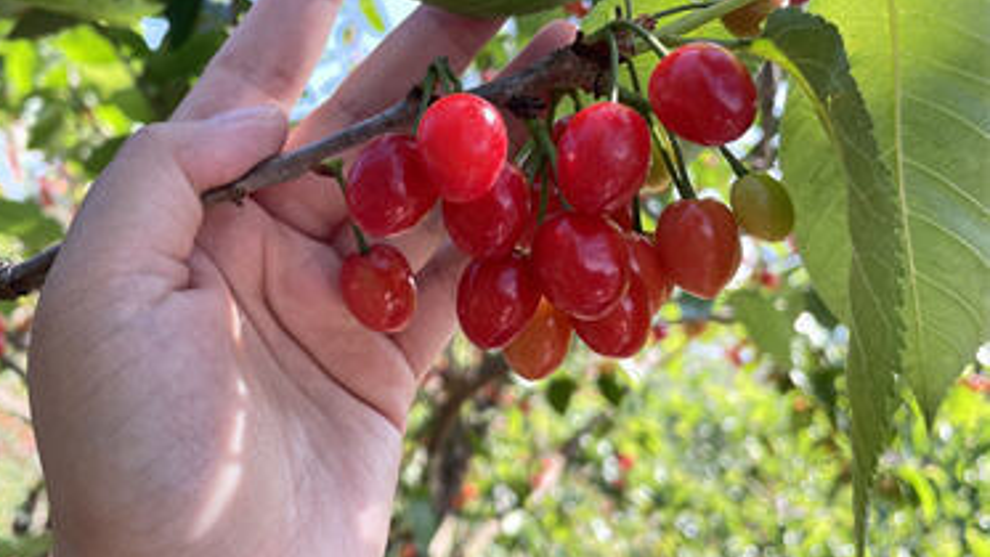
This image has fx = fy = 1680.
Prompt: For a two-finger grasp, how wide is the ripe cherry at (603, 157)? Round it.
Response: 2 cm

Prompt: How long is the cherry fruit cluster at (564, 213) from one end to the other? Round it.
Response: 10 cm

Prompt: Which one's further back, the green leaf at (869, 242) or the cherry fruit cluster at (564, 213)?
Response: the cherry fruit cluster

